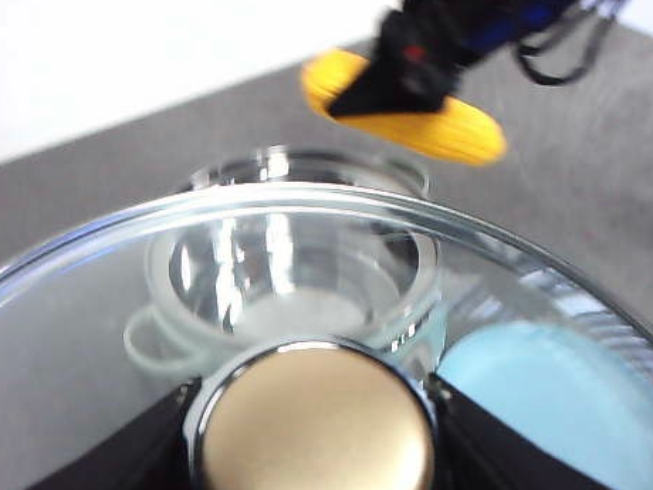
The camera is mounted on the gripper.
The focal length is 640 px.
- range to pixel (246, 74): 98 centimetres
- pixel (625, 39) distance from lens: 103 centimetres
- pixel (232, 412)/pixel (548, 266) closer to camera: Pixel (232, 412)
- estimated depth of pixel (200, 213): 20 centimetres
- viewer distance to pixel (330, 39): 103 centimetres
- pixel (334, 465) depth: 10 centimetres
